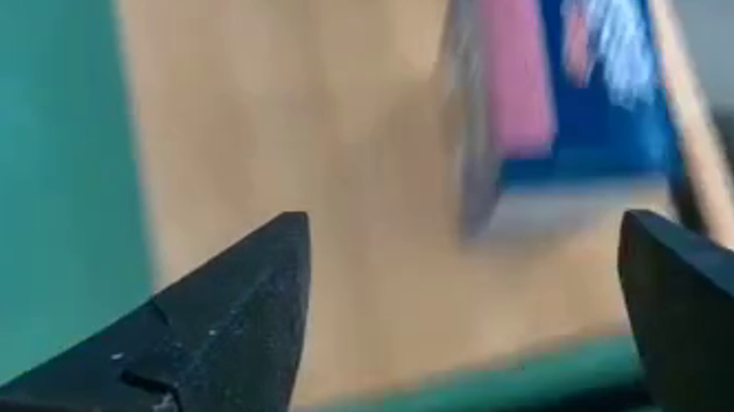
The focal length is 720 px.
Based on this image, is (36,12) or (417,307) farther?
(36,12)

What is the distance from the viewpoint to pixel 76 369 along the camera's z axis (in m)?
0.066

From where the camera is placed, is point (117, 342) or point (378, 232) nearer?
point (117, 342)

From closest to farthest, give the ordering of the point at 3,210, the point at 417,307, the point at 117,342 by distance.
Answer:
the point at 117,342 → the point at 417,307 → the point at 3,210

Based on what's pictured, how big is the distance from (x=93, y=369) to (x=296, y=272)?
3.4cm

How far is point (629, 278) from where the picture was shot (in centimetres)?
10.2

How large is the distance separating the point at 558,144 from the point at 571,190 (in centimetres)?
1.6

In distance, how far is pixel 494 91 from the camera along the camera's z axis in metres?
0.157

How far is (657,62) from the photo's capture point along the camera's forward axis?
161mm

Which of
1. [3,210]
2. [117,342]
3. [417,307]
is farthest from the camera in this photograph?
[3,210]

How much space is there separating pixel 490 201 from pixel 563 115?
0.035 m

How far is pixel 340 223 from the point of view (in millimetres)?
282

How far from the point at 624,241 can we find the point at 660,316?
15mm

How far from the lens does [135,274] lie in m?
0.327

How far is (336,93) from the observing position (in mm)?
292

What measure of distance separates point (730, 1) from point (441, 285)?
4.252ft

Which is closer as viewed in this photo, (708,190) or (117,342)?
(117,342)

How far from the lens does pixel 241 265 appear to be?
0.290 feet

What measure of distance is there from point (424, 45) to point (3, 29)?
8.20 inches

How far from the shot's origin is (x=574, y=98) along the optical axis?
15.7 cm

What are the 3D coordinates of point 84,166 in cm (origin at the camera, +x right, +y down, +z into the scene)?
(-12.8, -1.9, 33.7)

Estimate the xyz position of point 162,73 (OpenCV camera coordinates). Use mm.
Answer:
(-83, -55, 296)

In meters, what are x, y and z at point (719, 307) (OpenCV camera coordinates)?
(0.039, 0.011, 0.077)
